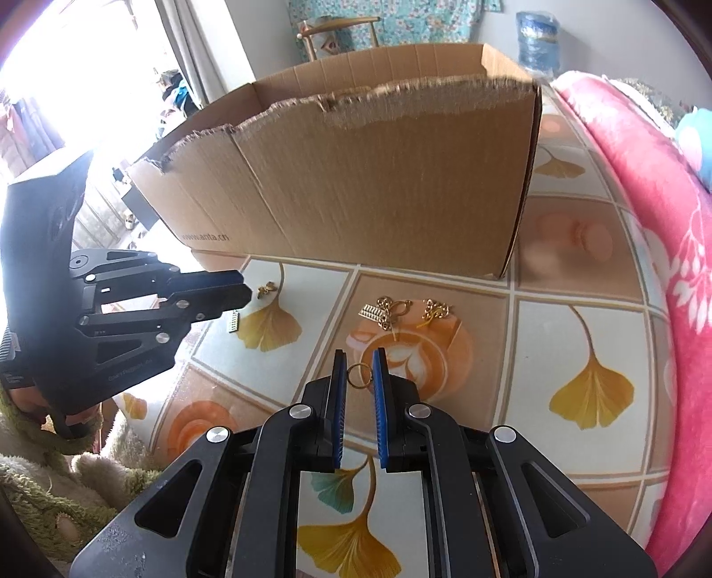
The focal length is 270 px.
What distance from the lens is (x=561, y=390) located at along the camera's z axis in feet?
0.328

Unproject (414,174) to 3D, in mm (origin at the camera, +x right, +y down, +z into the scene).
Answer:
(21, -49, 104)

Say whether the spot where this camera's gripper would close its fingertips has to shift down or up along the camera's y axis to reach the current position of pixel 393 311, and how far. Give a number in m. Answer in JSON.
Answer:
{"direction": "up", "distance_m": 0.026}

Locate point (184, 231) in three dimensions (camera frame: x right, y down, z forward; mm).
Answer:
(-164, -56, 206)

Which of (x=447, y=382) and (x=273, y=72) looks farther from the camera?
(x=273, y=72)

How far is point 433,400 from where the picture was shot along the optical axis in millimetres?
117

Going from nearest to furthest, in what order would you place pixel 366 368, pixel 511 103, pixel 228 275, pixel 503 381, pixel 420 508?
1. pixel 511 103
2. pixel 420 508
3. pixel 503 381
4. pixel 366 368
5. pixel 228 275

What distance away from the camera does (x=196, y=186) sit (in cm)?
14.6

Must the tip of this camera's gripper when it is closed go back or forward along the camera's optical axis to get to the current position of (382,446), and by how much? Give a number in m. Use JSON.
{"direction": "back", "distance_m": 0.058}

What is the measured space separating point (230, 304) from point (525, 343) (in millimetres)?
166

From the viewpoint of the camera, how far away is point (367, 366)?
5.28 inches

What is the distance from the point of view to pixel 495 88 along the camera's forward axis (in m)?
0.062

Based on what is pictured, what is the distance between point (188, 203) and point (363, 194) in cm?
14.1

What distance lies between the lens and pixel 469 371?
0.396ft

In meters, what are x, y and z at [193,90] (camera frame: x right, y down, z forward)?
(-1.009, -1.196, 1.035)

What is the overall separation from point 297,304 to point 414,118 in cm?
12.4

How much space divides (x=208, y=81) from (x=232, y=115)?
1.512 metres

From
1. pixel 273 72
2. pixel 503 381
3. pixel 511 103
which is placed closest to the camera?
pixel 511 103

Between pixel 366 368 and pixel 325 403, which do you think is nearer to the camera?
pixel 325 403

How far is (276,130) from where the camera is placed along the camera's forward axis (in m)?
0.100

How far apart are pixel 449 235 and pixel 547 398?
9.4 centimetres

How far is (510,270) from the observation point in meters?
0.145

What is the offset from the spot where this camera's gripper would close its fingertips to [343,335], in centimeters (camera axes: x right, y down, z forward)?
(-1.3, -1.3, 1.8)

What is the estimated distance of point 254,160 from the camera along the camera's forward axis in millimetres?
118

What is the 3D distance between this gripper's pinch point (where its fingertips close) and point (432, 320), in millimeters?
42

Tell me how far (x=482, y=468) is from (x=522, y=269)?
0.119 metres

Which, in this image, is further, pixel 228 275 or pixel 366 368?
pixel 228 275
